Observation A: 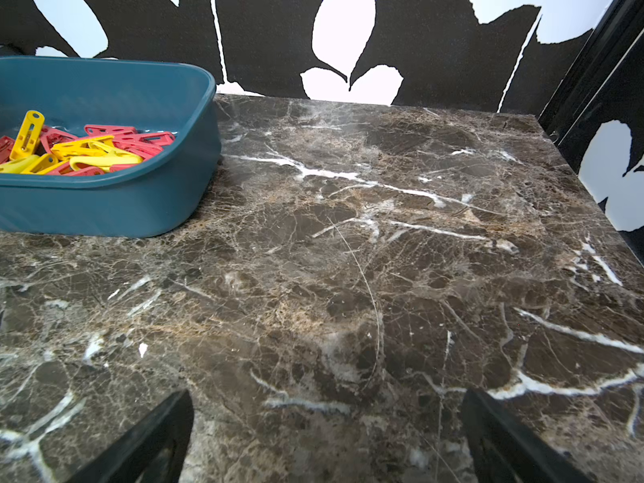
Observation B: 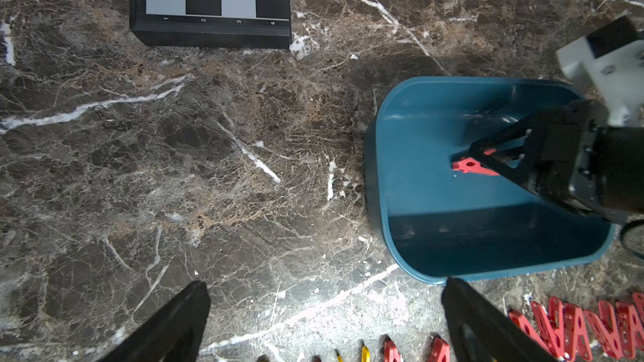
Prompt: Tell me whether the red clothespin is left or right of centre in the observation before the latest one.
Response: left

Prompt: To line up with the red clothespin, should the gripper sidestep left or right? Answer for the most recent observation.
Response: right

